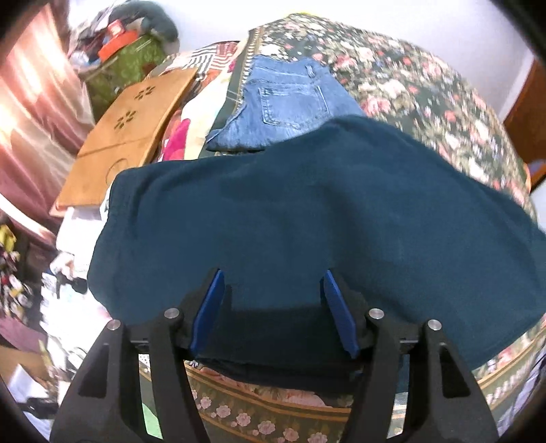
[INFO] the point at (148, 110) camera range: 42.6 cm
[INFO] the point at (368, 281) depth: 12.1 cm
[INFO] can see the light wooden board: yes
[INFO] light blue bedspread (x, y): light blue bedspread not visible
